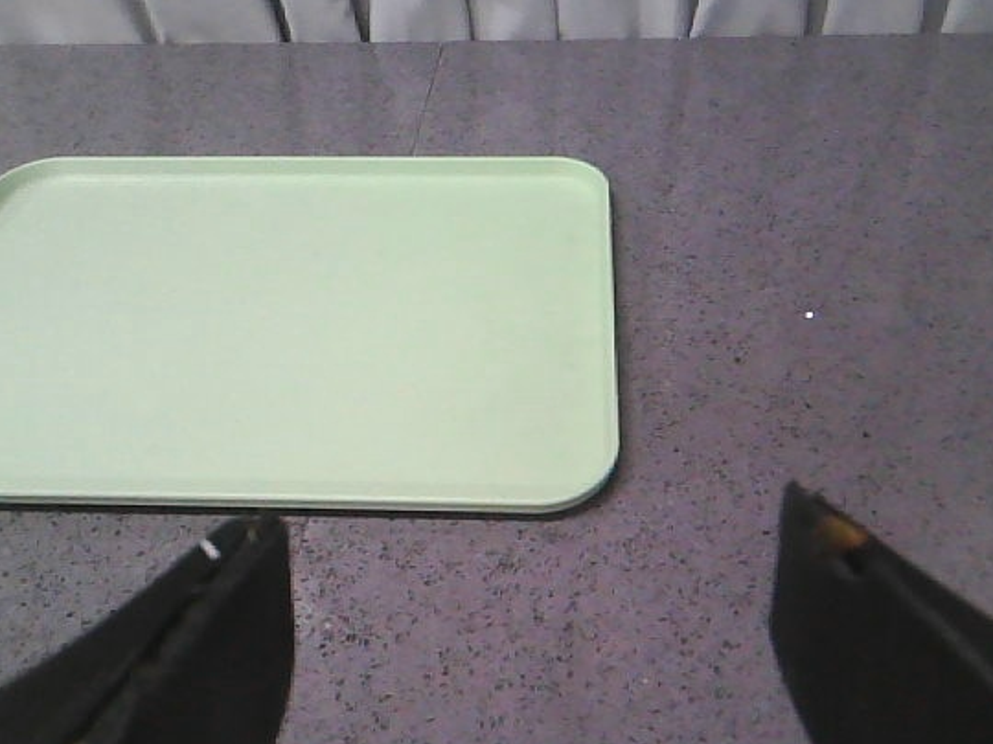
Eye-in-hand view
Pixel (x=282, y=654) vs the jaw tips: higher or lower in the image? Lower.
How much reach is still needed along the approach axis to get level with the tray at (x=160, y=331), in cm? 33.0 centimeters.
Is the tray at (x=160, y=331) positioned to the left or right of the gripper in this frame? Left.
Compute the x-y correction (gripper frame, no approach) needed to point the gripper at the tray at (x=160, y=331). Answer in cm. Left 18.1 centimeters, down 9.2 centimeters.
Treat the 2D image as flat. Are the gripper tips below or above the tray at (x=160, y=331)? Below.
